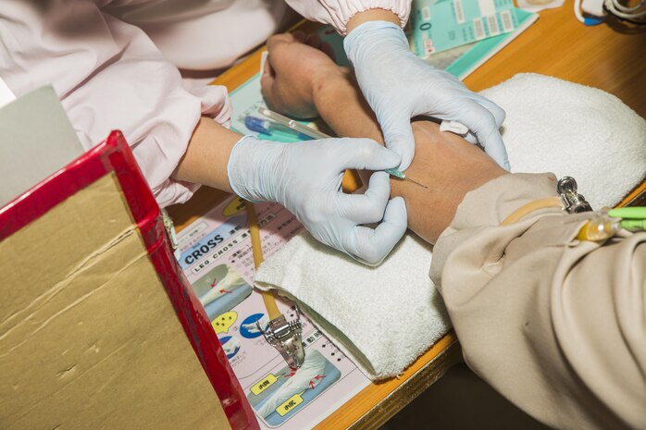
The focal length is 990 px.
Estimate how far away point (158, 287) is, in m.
0.707
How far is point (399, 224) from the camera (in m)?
0.881
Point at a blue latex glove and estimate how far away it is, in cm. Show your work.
Location: (323, 190)
Endpoints: (232, 151), (404, 225)
Span in the image = sqrt((404 - 232)**2 + (225 - 151)**2) = 187 px
True span ~ 17.0 cm
Distance from the camera = focal length * true span / span in the image = 990 * 17.0 / 187 = 90.0 cm
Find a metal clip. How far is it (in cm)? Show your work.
Location: (286, 338)
Endpoints: (276, 318), (300, 366)
Span in the image = sqrt((300 - 276)**2 + (366 - 318)**2) = 54 px
True span ~ 4.9 cm
Distance from the camera = focal length * true span / span in the image = 990 * 4.9 / 54 = 89.8 cm
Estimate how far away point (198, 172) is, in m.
0.997
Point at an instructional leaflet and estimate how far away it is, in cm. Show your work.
Location: (244, 308)
Endpoints: (207, 214), (316, 423)
Span in the image = sqrt((316 - 207)**2 + (423 - 214)**2) = 236 px
True span ~ 22.5 cm
Distance from the camera = focal length * true span / span in the image = 990 * 22.5 / 236 = 94.4 cm
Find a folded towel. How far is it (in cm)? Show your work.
Location: (363, 300)
Endpoints: (267, 259), (442, 333)
Span in the image = sqrt((442 - 267)**2 + (333 - 259)**2) = 190 px
True span ~ 16.9 cm
Distance from the camera = focal length * true span / span in the image = 990 * 16.9 / 190 = 88.1 cm
